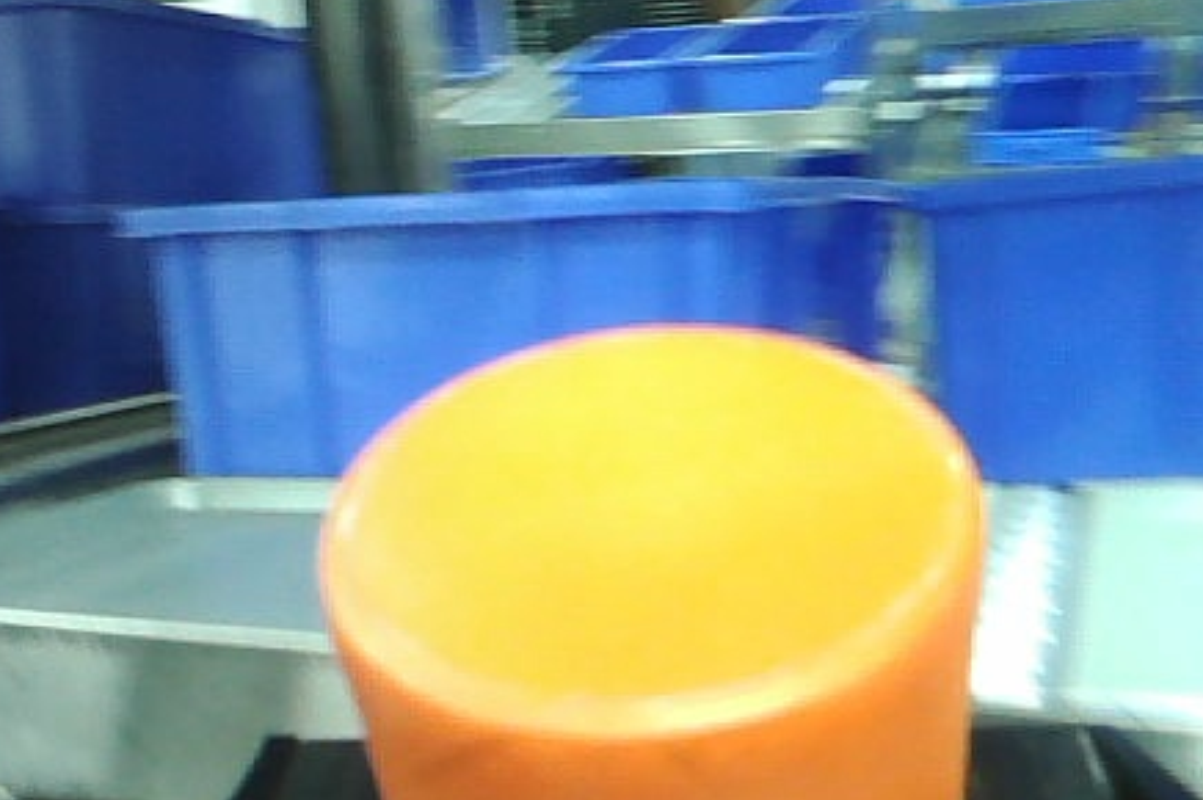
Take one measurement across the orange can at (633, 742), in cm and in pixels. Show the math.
True span ≈ 3.9 cm
Edges: (368, 742), (967, 742)
Apparent span = 967 - 368 = 599 px
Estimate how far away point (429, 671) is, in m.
0.08
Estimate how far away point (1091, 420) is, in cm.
69.9
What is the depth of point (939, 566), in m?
0.08
